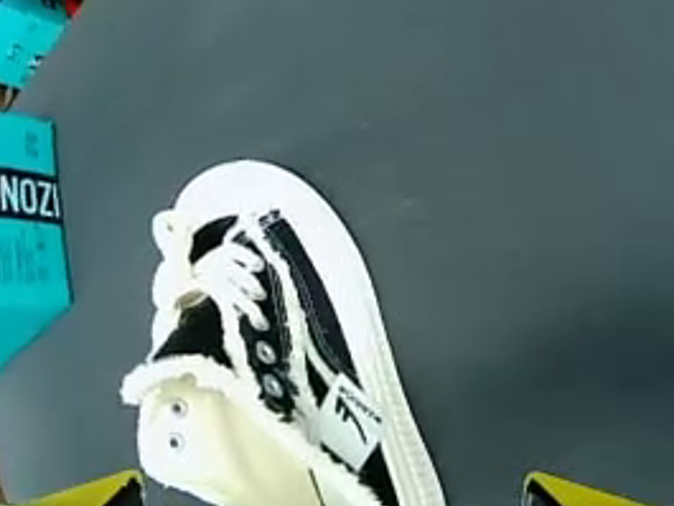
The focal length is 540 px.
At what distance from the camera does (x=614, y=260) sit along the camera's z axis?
0.225 m

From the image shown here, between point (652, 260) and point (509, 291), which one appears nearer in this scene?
point (652, 260)

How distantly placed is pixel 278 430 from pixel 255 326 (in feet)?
0.159

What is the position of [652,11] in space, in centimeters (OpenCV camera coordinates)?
(16.0, -12.4, 21.7)

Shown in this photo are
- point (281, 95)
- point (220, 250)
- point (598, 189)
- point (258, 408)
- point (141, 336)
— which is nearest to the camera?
point (258, 408)

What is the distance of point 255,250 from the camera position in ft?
0.868

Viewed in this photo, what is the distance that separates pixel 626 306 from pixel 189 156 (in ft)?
1.032

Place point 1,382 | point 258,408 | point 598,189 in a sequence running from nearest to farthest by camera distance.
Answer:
point 258,408, point 598,189, point 1,382

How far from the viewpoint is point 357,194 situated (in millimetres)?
306

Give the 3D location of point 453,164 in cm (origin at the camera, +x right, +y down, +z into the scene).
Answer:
(6.1, -4.7, 27.4)

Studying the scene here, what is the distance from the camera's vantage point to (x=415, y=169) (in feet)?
0.938

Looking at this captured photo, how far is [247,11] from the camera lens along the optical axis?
372 millimetres

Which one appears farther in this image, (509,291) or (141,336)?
(141,336)

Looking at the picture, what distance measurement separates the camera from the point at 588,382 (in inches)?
8.88

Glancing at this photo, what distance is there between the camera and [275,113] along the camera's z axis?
34.7cm

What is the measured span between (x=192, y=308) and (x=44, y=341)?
36.9cm

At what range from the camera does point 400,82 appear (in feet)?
0.969

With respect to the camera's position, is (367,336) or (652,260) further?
(367,336)

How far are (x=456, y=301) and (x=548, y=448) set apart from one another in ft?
0.289

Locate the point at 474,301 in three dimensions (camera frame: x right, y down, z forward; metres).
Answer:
(0.069, 0.024, 0.262)

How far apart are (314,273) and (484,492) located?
0.144 meters

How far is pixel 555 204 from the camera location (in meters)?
0.242

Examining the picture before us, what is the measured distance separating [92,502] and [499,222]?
8.76 inches
